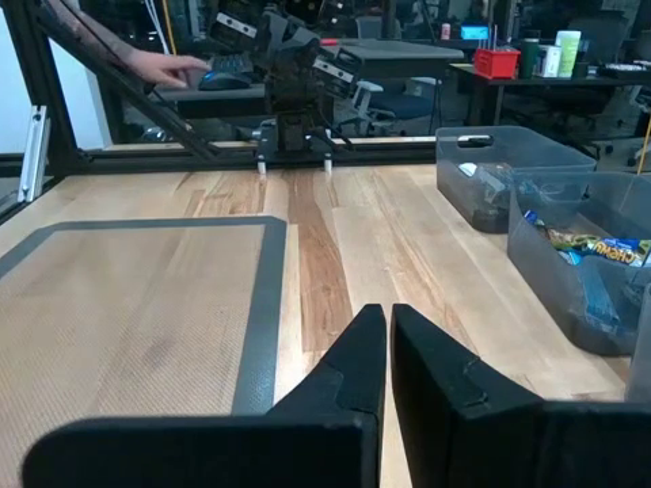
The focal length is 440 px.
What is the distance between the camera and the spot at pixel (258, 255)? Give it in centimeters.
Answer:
Somewhere near 47.3cm.
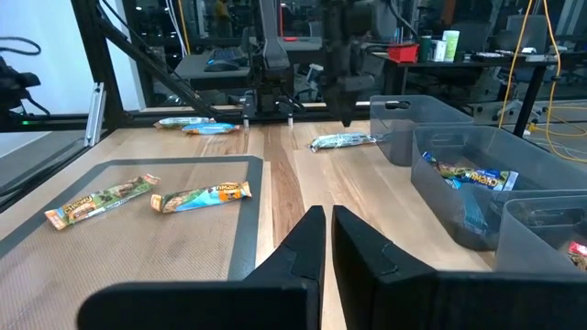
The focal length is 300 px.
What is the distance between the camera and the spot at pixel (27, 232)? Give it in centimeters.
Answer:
Somewhere near 36.5cm.
